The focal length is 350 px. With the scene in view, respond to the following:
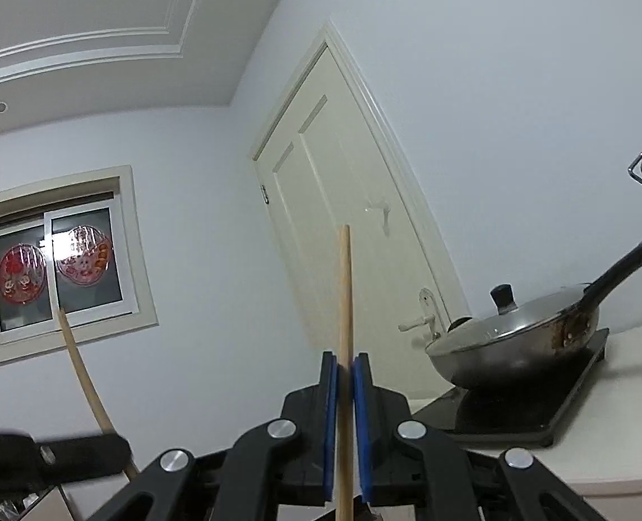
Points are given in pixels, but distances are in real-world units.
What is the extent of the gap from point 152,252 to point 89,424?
0.86 meters

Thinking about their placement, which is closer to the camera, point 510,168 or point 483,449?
point 483,449

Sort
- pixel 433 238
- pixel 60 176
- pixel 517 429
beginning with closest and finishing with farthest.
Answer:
pixel 517 429 < pixel 433 238 < pixel 60 176

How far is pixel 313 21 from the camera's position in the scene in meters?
1.21

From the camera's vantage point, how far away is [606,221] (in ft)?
1.71

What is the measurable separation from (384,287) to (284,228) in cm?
70.2

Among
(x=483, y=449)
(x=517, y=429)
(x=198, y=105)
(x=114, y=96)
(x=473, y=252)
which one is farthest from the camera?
(x=198, y=105)

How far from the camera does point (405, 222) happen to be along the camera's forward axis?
1.00 metres

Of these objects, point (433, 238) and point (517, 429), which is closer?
point (517, 429)

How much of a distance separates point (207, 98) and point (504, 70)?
1.78m

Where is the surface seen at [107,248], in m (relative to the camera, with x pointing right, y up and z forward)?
(-1.068, 0.070, 1.506)

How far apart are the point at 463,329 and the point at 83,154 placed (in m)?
1.93

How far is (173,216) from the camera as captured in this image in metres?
1.63

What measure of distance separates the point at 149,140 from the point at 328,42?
114.1cm

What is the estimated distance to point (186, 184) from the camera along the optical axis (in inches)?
67.46

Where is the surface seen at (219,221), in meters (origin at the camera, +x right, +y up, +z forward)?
(-0.519, 0.201, 1.721)

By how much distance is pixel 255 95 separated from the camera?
1.73 metres

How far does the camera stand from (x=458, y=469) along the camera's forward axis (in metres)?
0.06

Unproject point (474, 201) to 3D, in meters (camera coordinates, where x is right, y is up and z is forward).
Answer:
(0.379, 0.149, 0.798)

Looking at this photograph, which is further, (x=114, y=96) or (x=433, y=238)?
(x=114, y=96)

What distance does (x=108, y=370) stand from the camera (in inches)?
49.15

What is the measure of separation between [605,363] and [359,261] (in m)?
0.89

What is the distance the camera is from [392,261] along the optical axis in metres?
1.08
